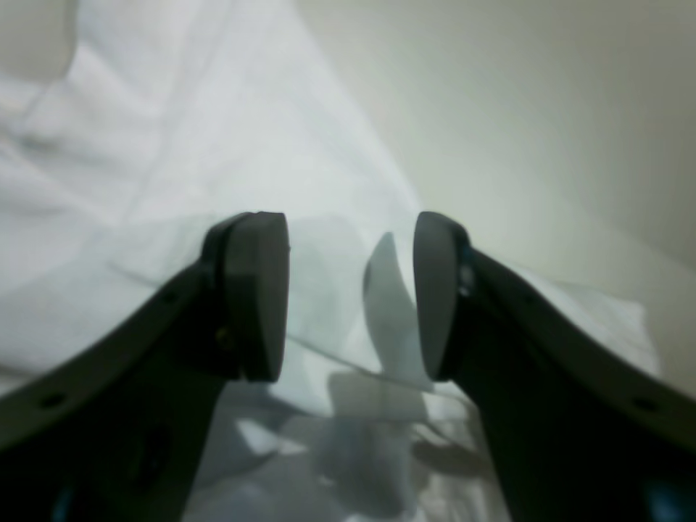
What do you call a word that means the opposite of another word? An antonym
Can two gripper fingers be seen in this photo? Yes, one comes in from the lower left and one from the lower right.
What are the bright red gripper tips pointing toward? The gripper tips are black, not bright red, and they point toward the pale fabric.
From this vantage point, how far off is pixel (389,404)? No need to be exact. Its depth is about 0.15 meters.
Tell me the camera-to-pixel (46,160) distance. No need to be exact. Depth: 0.12 meters.
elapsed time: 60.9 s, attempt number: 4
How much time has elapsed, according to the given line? The elapsed time is 60.9 s.
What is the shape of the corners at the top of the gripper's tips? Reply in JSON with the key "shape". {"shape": "rounded"}
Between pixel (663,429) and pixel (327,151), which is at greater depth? Pixel (327,151) is the more distant one.
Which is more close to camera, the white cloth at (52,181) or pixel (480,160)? The white cloth at (52,181), it seems.
